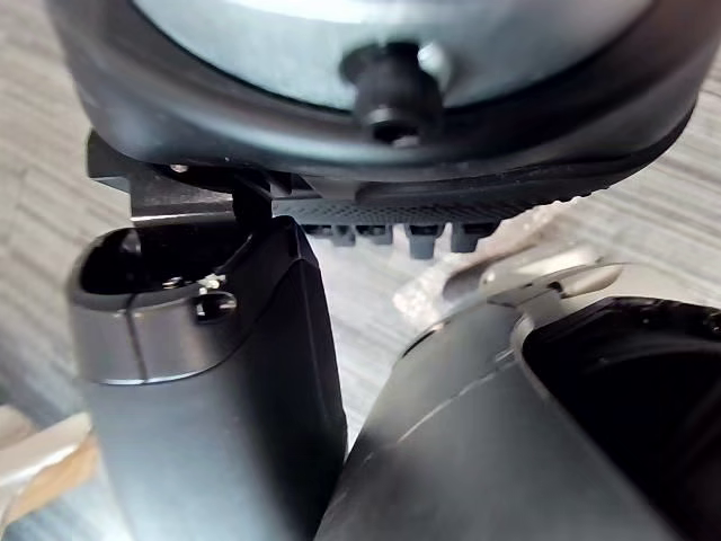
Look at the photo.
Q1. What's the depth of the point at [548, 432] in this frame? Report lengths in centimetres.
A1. 8.1

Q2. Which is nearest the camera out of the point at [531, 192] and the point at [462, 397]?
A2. point at [531, 192]

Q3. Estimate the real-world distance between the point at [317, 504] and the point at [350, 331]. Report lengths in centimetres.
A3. 65.9

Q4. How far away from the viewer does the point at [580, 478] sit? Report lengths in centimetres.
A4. 6.3

